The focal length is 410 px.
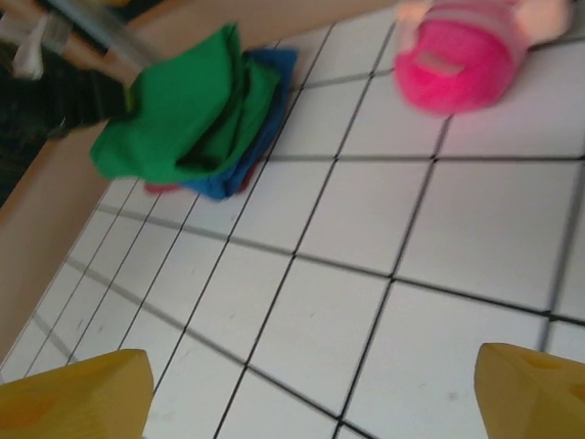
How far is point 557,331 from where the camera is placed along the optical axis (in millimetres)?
207

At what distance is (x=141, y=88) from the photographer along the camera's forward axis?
1.623 ft

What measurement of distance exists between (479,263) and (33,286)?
728 mm

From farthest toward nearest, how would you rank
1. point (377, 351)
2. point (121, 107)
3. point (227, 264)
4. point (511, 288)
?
point (121, 107)
point (227, 264)
point (377, 351)
point (511, 288)

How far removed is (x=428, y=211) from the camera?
0.291 meters

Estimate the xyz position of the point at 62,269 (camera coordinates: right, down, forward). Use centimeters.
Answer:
(-38.3, 8.4, 67.8)

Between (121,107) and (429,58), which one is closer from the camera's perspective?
(429,58)

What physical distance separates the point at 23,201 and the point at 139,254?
309 mm

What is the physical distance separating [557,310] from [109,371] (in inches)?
8.77

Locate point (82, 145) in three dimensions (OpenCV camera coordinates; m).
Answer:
(-0.383, -0.134, 0.742)

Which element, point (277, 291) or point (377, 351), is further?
point (277, 291)

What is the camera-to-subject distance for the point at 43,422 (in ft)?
0.206

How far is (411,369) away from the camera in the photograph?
0.806ft

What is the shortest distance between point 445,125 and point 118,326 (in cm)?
42.1

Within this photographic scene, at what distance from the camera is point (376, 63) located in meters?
0.409

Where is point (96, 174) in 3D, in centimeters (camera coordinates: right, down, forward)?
(-36.5, -8.4, 75.8)

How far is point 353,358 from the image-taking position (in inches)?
10.77

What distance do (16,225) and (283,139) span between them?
0.521 metres

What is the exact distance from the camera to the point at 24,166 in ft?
2.253

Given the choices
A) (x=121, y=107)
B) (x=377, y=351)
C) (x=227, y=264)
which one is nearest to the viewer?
(x=377, y=351)

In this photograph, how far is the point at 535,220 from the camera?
0.789 feet
